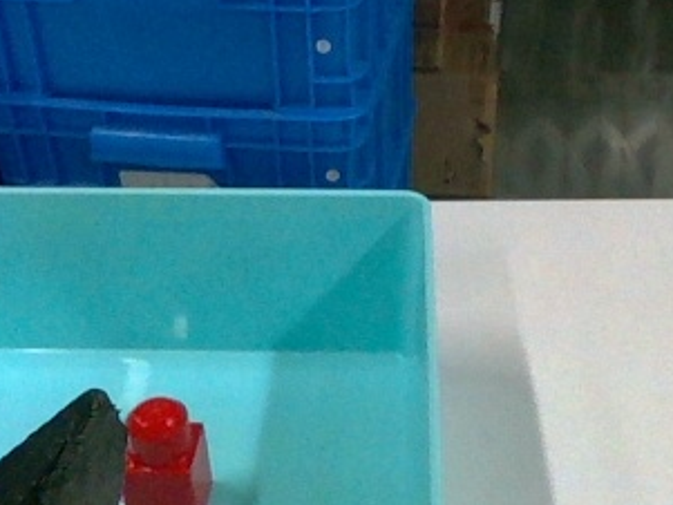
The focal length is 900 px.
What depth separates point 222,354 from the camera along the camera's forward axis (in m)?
0.50

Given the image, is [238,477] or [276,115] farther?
[276,115]

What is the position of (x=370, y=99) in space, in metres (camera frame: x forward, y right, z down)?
(0.677, 0.025, -0.116)

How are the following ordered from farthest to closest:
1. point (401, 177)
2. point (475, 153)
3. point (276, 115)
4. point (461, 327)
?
point (475, 153) > point (401, 177) > point (276, 115) > point (461, 327)

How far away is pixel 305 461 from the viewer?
17.04 inches

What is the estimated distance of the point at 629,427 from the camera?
1.472 feet

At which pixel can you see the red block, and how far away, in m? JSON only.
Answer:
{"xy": [168, 468], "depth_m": 0.381}

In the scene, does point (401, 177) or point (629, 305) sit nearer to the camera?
point (629, 305)

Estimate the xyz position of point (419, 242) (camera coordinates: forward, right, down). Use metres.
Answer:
(0.433, 0.040, -0.005)

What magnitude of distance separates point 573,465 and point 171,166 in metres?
0.40

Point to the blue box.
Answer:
(419, 389)

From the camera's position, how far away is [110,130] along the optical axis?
2.282 feet

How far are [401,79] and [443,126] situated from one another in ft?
0.78

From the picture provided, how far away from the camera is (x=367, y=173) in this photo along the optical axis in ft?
2.38

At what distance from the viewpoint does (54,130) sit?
71.2 cm

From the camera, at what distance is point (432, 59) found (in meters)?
1.06

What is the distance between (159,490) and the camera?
0.38 metres

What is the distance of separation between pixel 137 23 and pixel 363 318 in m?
0.31

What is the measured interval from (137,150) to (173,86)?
5.7 centimetres
